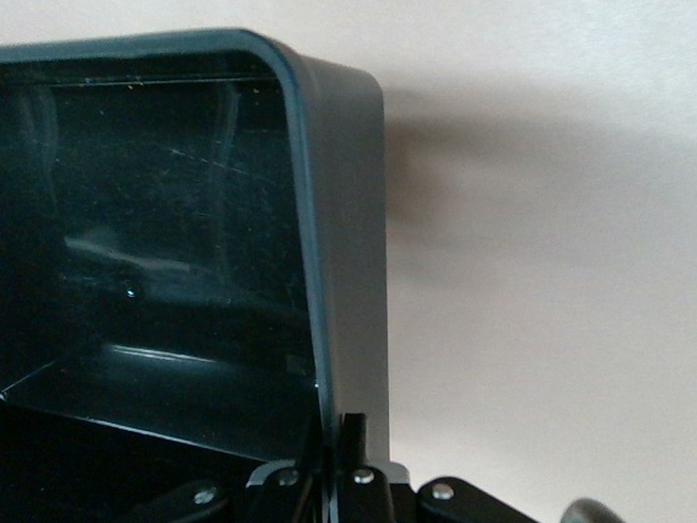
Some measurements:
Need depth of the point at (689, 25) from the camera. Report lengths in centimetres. ~23.0 centimetres
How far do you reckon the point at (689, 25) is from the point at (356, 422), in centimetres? ~25.2 centimetres
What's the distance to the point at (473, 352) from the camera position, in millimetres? ~337 millimetres
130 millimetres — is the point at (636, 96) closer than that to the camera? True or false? false
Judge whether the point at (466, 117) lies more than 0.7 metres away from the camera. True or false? false
